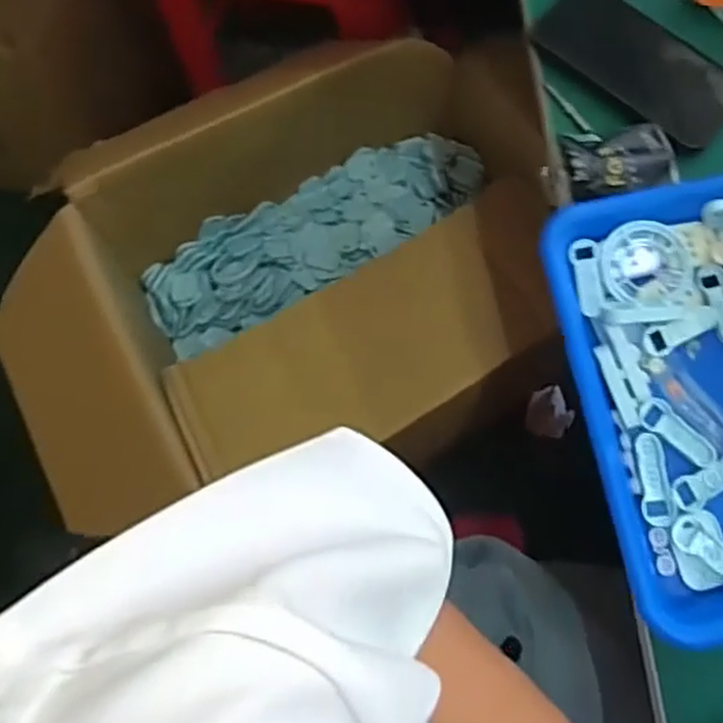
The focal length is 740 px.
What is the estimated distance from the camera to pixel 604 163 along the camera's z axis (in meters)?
0.44

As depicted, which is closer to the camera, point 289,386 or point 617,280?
point 617,280

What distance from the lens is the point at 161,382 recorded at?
2.243ft

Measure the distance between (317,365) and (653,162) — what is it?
34.2 cm

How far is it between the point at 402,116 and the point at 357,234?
153mm

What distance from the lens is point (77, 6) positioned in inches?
36.61

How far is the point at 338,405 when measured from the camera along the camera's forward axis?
64.5cm

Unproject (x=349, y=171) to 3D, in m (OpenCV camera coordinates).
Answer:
(-0.014, -0.239, 0.906)

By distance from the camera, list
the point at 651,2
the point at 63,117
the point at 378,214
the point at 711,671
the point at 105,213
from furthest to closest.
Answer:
1. the point at 63,117
2. the point at 378,214
3. the point at 105,213
4. the point at 651,2
5. the point at 711,671

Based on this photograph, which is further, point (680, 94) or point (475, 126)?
point (475, 126)

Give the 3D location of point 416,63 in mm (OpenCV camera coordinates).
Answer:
(56, -315, 744)

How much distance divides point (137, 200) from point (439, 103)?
343mm

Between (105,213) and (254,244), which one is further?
(254,244)

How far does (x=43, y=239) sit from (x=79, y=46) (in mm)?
389

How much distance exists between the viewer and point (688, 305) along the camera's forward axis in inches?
17.22

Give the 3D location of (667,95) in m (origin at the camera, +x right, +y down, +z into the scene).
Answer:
(0.249, -0.217, 0.550)

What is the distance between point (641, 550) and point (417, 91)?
0.57m

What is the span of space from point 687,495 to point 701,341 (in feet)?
0.31

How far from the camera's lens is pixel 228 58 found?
127.3 cm

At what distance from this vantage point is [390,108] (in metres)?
0.83

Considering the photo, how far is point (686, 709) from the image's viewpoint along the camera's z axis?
410 mm

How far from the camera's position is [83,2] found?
36.74 inches

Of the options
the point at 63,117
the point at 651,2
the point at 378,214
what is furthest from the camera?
the point at 63,117
